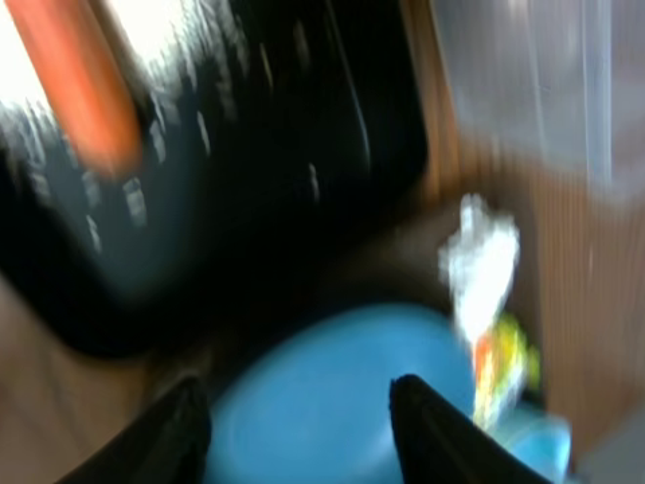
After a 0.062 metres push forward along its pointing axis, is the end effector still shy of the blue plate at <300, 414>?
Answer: Yes.
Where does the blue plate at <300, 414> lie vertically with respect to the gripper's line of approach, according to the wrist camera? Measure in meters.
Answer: Down by 0.164 metres.
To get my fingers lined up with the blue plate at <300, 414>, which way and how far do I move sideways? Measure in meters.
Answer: Right by 0.003 metres.
